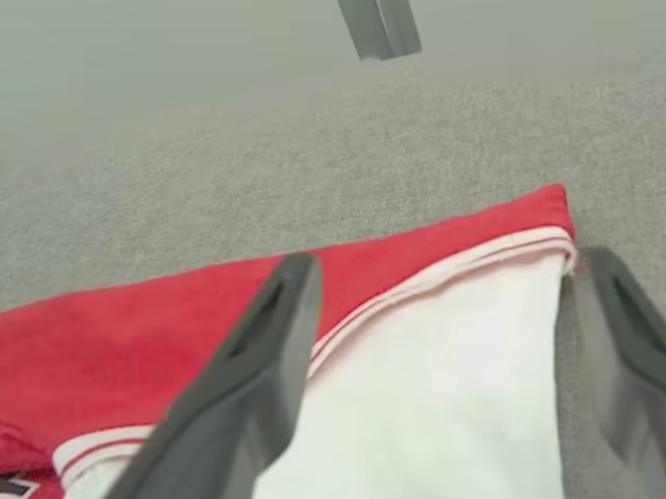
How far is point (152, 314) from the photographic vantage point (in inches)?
9.58

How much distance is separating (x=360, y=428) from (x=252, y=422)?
3.71 inches

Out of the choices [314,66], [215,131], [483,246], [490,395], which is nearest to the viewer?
[490,395]

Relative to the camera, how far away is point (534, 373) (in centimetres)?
16.2

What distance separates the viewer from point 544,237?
0.617ft

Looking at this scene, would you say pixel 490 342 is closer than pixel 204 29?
Yes

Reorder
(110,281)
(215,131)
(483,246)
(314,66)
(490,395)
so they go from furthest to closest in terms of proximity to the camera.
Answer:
(314,66)
(215,131)
(110,281)
(483,246)
(490,395)

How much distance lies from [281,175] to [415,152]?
0.07 metres

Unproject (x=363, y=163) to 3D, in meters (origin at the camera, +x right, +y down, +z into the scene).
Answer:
(0.015, -0.040, 0.305)

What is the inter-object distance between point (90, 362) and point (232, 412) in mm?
180

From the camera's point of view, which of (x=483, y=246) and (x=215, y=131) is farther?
(x=215, y=131)

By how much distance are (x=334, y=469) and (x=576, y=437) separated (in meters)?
0.07

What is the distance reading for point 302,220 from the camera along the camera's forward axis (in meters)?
0.29

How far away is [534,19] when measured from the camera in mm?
642

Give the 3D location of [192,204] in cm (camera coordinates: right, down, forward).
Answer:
(-6.7, -2.2, 33.2)

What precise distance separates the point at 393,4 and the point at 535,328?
1.903ft

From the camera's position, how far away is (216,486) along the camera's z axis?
74 mm

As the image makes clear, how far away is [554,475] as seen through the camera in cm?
14.5

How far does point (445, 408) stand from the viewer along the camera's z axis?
0.17m

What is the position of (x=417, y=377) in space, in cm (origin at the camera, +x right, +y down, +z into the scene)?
(2.3, 3.4, 17.5)

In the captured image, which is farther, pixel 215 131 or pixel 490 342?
pixel 215 131

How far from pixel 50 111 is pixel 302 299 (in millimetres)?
893

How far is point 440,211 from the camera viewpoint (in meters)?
0.26
